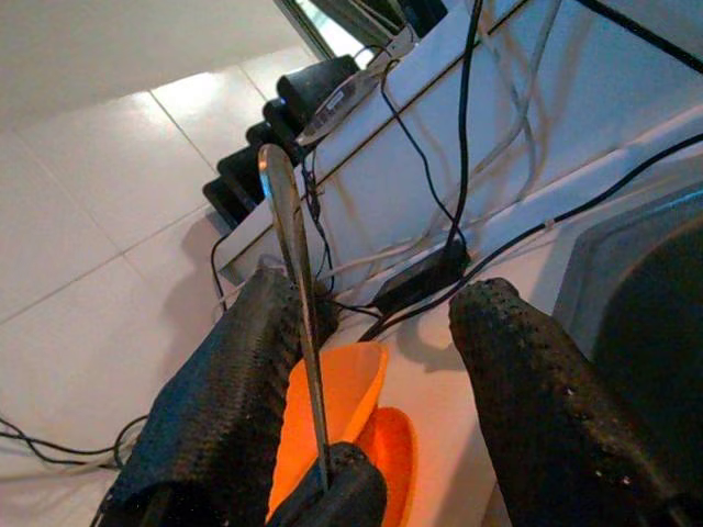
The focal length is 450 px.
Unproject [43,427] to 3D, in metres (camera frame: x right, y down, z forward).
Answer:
(-0.432, 0.240, 0.609)

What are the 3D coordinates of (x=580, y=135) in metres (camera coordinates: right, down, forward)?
(0.221, -0.117, 0.421)

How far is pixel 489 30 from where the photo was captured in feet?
1.304

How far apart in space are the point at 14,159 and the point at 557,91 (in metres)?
0.813

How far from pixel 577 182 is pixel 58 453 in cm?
74.6

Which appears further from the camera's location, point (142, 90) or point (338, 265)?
point (142, 90)

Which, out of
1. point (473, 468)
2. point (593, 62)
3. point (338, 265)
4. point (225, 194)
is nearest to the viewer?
point (473, 468)

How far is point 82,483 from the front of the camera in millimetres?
611

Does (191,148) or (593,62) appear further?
(191,148)

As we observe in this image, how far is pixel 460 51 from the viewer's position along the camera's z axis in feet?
1.375

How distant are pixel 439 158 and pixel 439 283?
0.147 m

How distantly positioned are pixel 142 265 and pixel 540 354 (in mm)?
823

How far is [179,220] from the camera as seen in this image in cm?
85.7

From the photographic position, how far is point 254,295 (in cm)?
8.5

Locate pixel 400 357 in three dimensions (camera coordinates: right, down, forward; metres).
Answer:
(0.051, 0.104, 0.455)

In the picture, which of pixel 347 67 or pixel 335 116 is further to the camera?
pixel 347 67

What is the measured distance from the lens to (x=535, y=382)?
0.230 feet

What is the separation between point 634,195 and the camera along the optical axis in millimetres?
393

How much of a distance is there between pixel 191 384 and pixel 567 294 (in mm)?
334

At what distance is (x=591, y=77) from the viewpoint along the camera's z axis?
388 millimetres

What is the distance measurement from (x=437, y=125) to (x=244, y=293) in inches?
17.15

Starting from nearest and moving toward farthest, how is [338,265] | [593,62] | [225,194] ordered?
[593,62]
[338,265]
[225,194]

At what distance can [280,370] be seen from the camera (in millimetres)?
74
